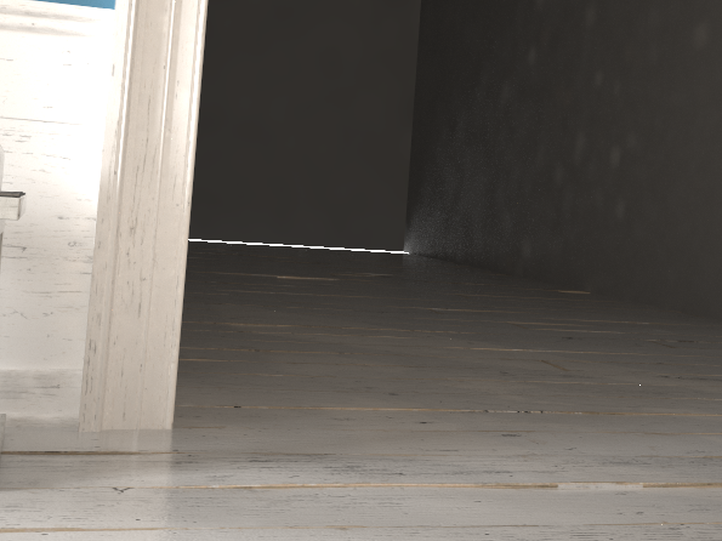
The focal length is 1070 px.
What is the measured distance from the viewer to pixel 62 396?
1.56 metres

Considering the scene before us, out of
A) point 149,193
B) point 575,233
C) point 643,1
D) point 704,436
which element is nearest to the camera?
point 149,193

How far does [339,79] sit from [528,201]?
2.45m

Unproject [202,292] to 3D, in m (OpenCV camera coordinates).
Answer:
(-0.54, 0.07, 3.67)

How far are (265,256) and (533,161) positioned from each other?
1.59 meters

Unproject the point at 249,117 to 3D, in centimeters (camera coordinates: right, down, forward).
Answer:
(-80, -109, 760)

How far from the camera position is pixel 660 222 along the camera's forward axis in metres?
4.47

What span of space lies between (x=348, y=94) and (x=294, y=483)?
662 centimetres

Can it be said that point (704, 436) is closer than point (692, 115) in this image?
Yes

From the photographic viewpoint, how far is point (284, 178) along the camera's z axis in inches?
303

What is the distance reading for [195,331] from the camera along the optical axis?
105 inches

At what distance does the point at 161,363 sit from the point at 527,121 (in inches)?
178

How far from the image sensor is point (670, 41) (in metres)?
4.42

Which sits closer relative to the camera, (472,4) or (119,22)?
(119,22)

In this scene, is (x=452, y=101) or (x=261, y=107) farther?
(x=261, y=107)

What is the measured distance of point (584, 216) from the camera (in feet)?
16.9

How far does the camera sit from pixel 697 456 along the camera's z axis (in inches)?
65.1

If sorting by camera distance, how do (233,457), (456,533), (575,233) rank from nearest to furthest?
1. (456,533)
2. (233,457)
3. (575,233)

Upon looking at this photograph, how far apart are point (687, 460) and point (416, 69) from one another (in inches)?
255

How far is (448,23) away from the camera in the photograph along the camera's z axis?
7.20 m

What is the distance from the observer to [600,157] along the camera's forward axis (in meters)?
5.01

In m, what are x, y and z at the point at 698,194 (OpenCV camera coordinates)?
(1.33, -0.30, 4.20)

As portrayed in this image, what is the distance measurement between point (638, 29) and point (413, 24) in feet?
11.0
